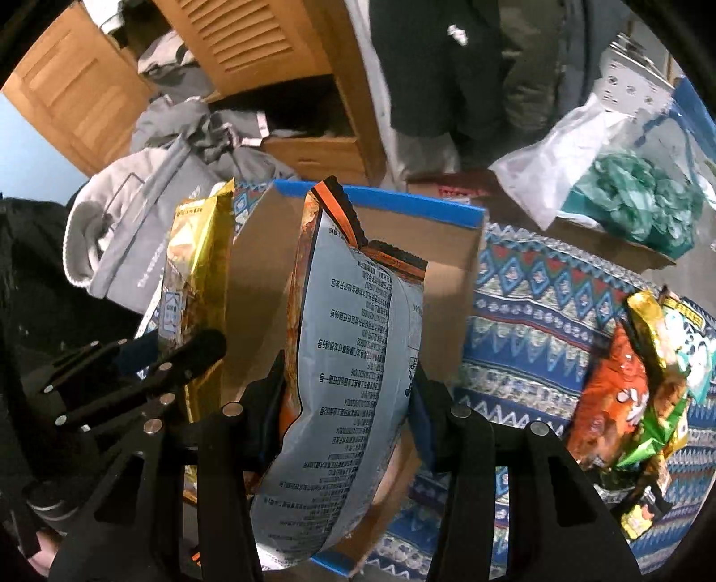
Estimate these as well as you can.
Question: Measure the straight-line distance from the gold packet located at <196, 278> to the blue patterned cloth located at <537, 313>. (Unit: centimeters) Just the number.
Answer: 29.2

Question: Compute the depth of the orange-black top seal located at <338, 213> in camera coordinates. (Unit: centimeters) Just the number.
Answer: 8.7

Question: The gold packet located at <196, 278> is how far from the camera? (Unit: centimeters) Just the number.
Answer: 13.4

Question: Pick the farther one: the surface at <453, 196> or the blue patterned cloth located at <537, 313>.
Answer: surface at <453, 196>

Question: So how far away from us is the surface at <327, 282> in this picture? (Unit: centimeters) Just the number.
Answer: 7.7

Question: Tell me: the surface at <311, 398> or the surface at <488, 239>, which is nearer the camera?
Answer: surface at <311, 398>

